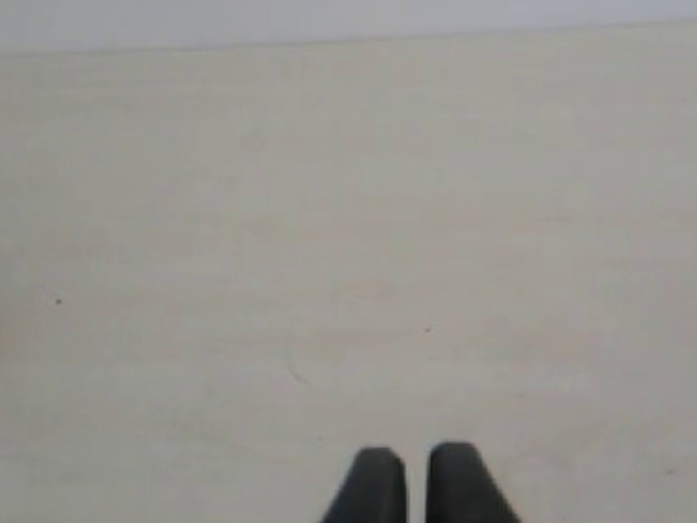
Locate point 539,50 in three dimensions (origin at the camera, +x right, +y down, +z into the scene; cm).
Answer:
(12.9, -14.4, 62.5)

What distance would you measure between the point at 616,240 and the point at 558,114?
0.13 m

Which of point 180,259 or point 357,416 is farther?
point 180,259

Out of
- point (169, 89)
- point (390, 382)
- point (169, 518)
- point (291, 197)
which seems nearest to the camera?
point (169, 518)

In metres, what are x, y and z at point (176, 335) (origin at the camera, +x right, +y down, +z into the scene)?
(-0.077, 0.033, 0.428)

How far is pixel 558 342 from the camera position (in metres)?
0.39

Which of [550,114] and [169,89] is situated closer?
[550,114]

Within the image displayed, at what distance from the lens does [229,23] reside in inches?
26.68

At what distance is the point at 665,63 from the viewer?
1.924 ft

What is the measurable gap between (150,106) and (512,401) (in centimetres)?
36.3

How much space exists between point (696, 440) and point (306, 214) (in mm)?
238

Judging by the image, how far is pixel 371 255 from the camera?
458mm

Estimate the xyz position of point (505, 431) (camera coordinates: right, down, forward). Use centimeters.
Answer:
(6.0, 6.5, 35.3)

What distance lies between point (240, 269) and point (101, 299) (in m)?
0.07

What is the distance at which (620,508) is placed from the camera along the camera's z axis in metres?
0.32

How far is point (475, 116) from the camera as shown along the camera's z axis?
56.0 centimetres

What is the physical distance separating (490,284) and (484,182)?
0.09m

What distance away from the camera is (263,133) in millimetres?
576

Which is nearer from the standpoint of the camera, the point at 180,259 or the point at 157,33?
the point at 180,259

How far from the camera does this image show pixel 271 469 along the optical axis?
1.165 ft

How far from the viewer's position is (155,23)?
68.6 cm

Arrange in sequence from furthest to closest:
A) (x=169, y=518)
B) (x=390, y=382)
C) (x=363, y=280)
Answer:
(x=363, y=280) → (x=390, y=382) → (x=169, y=518)

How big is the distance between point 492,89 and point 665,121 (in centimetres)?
11.3
